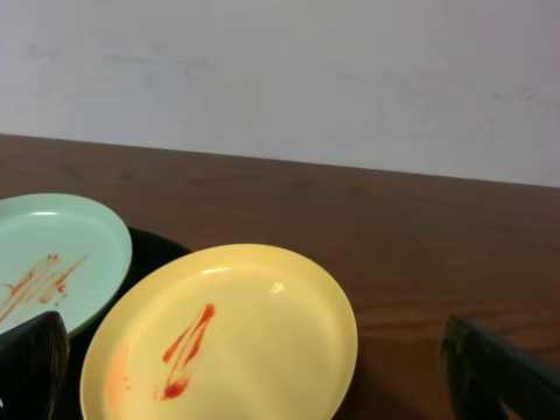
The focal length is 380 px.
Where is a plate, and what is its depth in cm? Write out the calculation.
Location: (224, 343)
Edges: (97, 332), (356, 332)
Apparent span = 356 − 97 = 259 px
Physical span ≈ 18.0 cm
Depth = focal length × physical span / apparent span = 380 × 18.0 / 259 = 26.4 cm
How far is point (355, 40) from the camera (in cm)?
52.8
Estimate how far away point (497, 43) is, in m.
0.513
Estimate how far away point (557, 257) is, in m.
0.434
